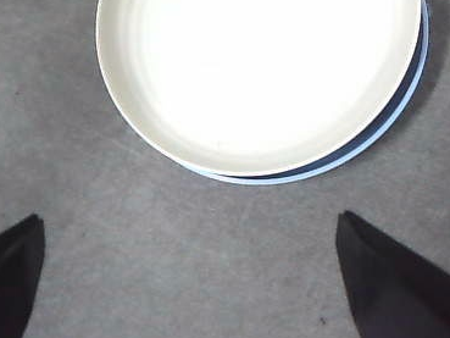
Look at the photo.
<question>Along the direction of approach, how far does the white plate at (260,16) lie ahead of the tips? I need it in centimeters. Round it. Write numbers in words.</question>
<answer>twenty-seven centimetres</answer>
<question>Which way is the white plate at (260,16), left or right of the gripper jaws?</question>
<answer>right</answer>
